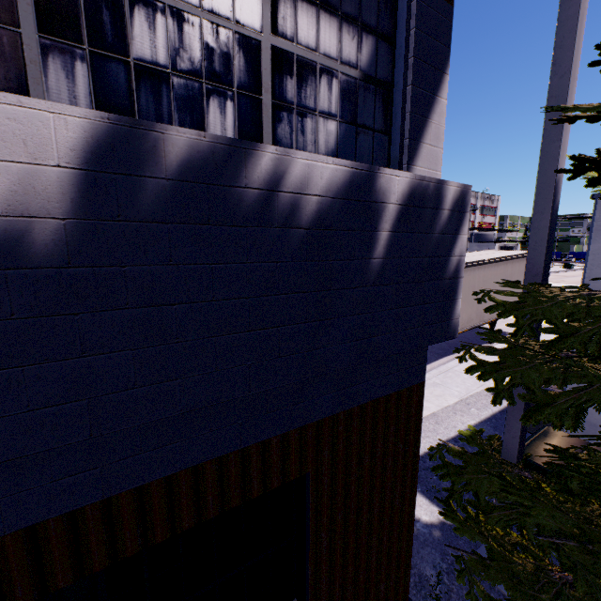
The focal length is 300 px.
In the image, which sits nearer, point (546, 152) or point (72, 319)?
point (72, 319)

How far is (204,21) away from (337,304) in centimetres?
191

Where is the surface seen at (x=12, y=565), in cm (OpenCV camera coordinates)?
(-148, 136, 154)

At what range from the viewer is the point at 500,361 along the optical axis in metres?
2.82

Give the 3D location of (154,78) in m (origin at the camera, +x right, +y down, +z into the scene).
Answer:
(-0.81, -1.23, 1.67)

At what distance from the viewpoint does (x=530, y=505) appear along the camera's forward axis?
5.52 feet

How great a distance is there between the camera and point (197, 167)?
1.55 metres

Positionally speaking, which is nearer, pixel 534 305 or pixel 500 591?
pixel 534 305

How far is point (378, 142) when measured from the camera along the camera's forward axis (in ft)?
8.52

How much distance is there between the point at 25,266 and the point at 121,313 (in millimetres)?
401

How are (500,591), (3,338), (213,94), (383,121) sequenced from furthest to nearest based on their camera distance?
(500,591) → (383,121) → (213,94) → (3,338)

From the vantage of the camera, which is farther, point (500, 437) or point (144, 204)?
point (500, 437)

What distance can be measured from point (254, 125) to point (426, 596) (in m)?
5.66

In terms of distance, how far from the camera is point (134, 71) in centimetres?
162

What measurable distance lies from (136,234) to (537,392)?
315 centimetres

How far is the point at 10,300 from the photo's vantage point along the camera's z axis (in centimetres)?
124

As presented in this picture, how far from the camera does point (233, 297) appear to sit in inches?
68.9

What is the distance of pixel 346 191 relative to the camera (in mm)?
2070

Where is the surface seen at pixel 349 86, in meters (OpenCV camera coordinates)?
(0.39, -1.67, 2.36)

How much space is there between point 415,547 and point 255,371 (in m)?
4.56

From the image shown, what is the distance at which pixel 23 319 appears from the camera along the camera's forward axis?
4.17ft

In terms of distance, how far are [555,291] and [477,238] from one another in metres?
69.1

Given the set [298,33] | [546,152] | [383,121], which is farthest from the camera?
[546,152]
